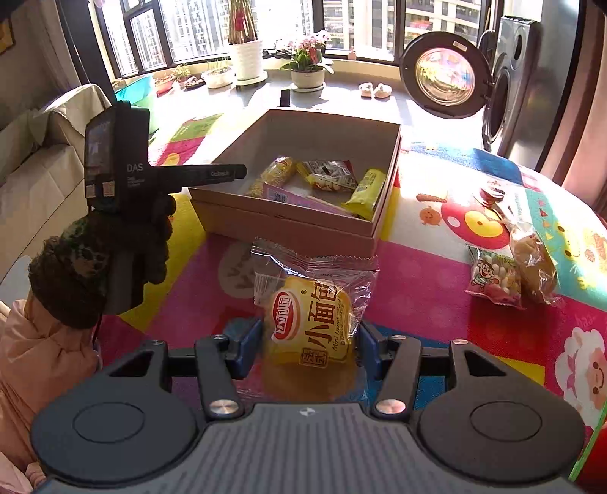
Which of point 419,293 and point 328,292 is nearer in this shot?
point 328,292

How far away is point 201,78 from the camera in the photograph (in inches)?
94.89

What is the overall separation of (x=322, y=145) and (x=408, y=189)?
13.6cm

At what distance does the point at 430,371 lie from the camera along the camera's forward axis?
0.08m

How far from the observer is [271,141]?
1.283 feet

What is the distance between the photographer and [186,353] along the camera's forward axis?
0.278ft

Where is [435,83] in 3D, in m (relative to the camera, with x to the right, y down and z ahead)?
(0.701, -0.935, 1.220)

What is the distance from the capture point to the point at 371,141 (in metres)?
0.35

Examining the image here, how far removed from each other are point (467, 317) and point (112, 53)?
4.89 metres

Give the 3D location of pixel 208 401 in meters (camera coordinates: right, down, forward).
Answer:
(-0.023, 0.034, 0.057)

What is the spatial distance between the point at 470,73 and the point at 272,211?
1.44m

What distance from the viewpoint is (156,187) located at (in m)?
0.21

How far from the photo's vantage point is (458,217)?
313 millimetres

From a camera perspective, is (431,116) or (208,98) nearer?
(431,116)

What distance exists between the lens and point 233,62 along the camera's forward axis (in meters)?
1.94

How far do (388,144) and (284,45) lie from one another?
196.7 centimetres

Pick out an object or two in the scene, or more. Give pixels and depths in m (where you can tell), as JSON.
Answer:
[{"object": "pink candy bag", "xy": [493, 279], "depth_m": 0.238}, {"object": "washing machine", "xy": [508, 76], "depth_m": 0.733}, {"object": "clear bag", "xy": [531, 258]}, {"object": "clear-wrapped yellow mini bread packet", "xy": [314, 315]}, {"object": "box", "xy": [288, 224], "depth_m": 0.261}]
